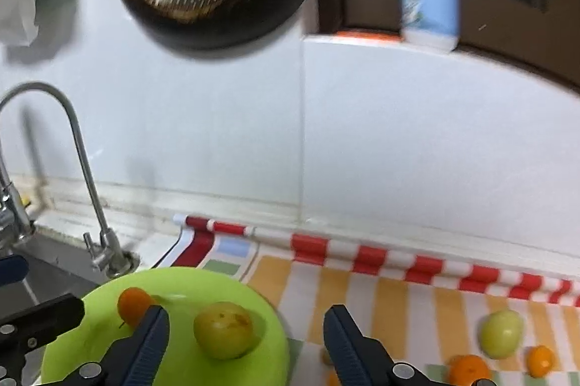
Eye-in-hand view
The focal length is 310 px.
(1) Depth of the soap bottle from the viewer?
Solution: ~0.197 m
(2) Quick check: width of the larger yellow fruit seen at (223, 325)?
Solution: ~0.047 m
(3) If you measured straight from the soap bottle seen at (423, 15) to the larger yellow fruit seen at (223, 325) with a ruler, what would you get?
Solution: ~0.324 m
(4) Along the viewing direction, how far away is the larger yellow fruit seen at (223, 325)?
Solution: ~0.226 m
